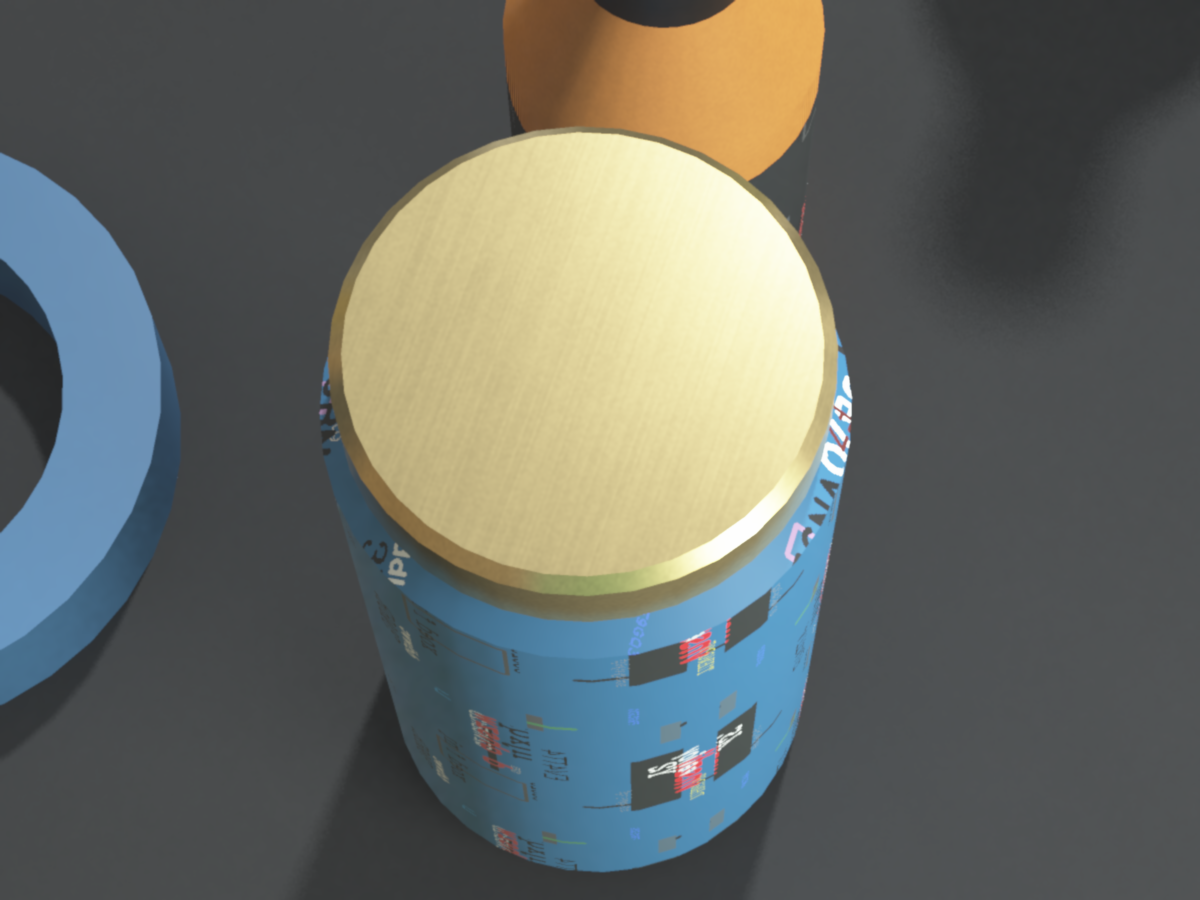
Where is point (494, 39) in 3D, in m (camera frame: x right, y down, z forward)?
(-0.021, -0.082, 0.575)

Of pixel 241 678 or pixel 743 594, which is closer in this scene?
pixel 743 594

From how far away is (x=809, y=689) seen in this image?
52.5 cm

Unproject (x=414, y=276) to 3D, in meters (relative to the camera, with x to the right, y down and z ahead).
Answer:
(-0.025, -0.023, 0.389)

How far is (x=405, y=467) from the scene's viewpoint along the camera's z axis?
37.9 centimetres

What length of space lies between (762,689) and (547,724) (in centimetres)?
3.8

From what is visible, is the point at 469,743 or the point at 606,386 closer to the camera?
the point at 606,386

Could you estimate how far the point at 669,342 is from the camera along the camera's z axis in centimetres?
38.5

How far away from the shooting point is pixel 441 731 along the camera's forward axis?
455 mm

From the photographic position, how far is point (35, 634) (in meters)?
0.51

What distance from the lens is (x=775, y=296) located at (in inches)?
15.23

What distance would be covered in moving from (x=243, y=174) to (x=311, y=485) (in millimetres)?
67

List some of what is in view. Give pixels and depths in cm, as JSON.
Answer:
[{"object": "jar", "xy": [589, 486], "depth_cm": 37.7}]

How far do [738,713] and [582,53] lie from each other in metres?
0.11

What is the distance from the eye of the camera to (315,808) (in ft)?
1.70

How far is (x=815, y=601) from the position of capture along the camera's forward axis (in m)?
0.44

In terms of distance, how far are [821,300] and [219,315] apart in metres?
0.20
